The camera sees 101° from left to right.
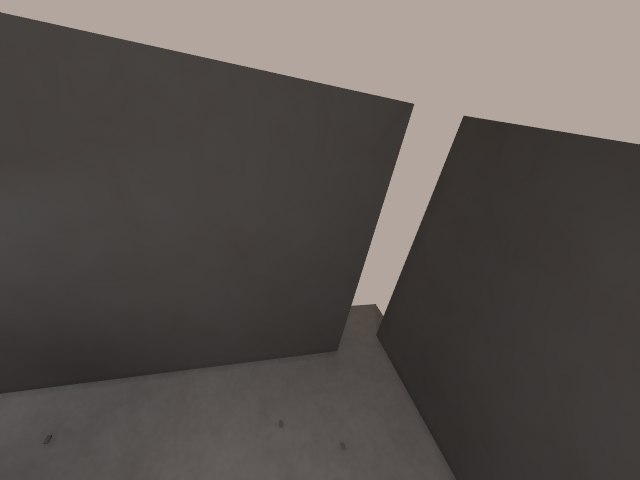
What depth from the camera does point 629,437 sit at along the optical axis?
1.15 m

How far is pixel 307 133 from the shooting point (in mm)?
1617

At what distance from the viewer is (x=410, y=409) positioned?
2419 mm

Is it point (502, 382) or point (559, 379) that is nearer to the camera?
point (559, 379)

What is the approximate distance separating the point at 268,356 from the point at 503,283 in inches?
82.02

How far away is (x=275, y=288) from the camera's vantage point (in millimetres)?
2167

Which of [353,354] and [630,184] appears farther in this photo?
[353,354]

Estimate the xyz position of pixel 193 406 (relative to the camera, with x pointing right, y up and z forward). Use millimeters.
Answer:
(-1017, -1339, 2121)

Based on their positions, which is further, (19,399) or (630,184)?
(19,399)

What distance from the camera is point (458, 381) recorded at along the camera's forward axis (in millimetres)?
2003

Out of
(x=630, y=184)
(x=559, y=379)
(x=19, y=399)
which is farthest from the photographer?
(x=19, y=399)

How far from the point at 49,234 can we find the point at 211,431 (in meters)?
1.72

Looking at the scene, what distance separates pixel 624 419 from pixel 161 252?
2563 mm

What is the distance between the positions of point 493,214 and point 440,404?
5.199 feet

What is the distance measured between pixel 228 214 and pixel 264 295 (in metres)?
0.77

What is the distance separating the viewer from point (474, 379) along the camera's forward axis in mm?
1874

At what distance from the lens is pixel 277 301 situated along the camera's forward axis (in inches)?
88.40

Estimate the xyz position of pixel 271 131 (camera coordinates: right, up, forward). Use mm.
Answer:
(-286, 640, 1556)

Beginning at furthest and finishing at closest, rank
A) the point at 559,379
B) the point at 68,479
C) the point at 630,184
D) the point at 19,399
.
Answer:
the point at 19,399 → the point at 68,479 → the point at 559,379 → the point at 630,184

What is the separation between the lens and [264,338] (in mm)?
2433

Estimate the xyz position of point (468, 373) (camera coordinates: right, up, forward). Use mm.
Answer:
(1081, -972, 1921)

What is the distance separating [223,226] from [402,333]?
201.0 centimetres

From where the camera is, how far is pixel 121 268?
173.0 cm
